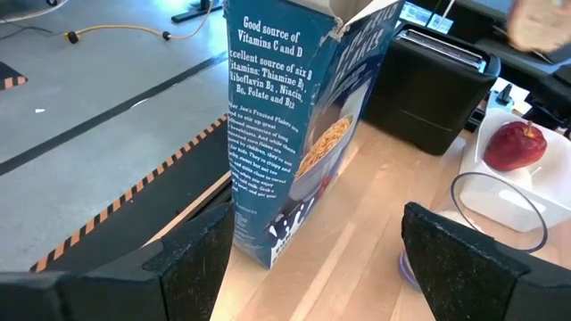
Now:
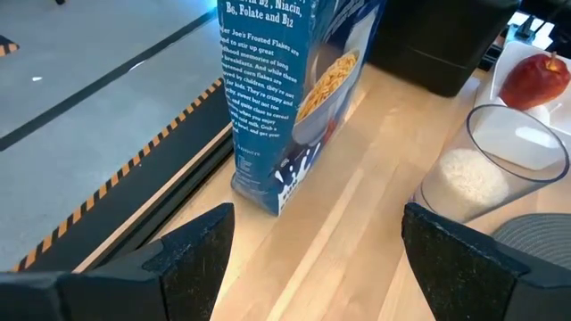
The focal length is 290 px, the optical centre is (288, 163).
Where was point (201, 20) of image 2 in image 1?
[205, 64]
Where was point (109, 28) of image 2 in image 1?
[116, 67]
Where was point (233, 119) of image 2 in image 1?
[233, 178]
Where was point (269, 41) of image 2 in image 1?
[272, 117]
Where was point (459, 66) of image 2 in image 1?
[445, 128]
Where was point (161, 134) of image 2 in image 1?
[156, 170]
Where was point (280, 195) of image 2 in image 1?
[273, 249]
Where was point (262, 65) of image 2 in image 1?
[265, 136]
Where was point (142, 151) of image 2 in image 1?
[135, 186]
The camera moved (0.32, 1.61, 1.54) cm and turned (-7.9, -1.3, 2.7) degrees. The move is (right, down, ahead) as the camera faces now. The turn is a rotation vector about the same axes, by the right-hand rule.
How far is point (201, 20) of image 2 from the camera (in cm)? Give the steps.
In image 1: (205, 64)
Lens distortion: small
With the camera's turn undone = (205, 64) rotated by (7.9, 1.3, -2.7) degrees = (202, 22)
Parallax in y = 22 − 20 = 2 px, too small to triangulate
Estimated depth ≈ 196.0 cm
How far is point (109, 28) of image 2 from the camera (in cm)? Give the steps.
In image 1: (116, 67)
Lens distortion: small
With the camera's turn undone = (116, 67) rotated by (7.9, 1.3, -2.7) degrees = (110, 31)
Parallax in y = 31 − 28 = 3 px, too small to triangulate
Estimated depth ≈ 180.0 cm
